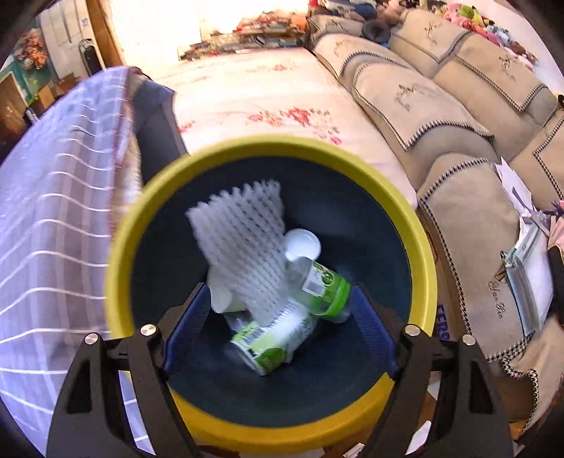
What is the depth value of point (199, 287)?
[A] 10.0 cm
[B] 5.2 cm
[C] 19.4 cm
[A] 10.0 cm
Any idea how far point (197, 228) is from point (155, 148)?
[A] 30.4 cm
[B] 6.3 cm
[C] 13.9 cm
[A] 30.4 cm
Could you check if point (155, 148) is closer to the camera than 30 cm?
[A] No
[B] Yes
[A] No
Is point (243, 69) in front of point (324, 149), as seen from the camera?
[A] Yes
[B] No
[B] No
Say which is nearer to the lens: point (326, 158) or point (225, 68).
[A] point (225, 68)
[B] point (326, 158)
[B] point (326, 158)
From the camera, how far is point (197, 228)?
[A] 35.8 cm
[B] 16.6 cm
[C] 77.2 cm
[B] 16.6 cm
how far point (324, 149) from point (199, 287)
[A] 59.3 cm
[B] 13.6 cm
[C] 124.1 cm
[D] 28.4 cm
[B] 13.6 cm
